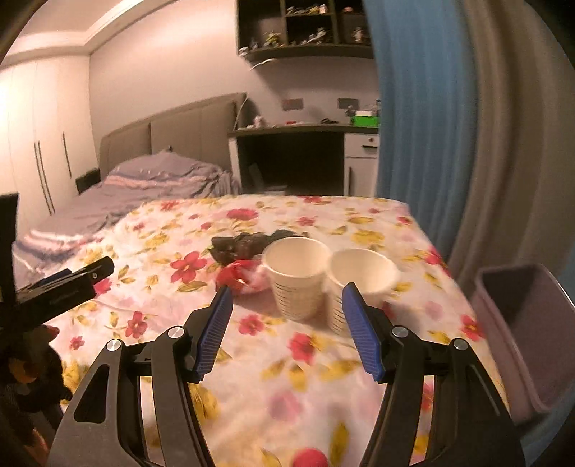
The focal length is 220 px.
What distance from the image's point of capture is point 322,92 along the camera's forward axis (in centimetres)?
150.2

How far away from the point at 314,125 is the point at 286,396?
127.7 centimetres

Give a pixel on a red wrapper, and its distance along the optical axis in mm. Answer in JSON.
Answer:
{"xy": [239, 277], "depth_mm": 244}

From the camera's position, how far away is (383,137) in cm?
101.8

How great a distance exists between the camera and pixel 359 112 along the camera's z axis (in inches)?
53.30

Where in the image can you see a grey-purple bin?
(528, 337)

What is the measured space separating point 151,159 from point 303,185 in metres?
1.239

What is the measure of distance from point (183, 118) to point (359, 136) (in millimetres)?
1381

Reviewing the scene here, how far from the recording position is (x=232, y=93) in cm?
152.3

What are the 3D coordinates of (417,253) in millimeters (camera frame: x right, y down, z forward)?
(218, 30, 326)

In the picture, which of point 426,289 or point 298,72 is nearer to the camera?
point 426,289

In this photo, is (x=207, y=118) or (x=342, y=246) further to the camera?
(x=207, y=118)

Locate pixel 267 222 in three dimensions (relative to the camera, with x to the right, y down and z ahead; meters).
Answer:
(-0.039, -0.026, 0.456)

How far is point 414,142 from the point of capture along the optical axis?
0.670m

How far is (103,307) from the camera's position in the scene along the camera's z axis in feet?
0.801

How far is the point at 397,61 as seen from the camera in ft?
2.106

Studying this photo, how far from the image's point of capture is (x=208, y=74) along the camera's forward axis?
1.468 meters

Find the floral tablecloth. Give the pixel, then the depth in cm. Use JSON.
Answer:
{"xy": [287, 381], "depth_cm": 17.3}

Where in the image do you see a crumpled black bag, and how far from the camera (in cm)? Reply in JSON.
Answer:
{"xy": [239, 246], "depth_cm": 29.0}

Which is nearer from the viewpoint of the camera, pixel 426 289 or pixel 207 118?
pixel 426 289

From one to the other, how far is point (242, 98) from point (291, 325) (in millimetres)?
1746
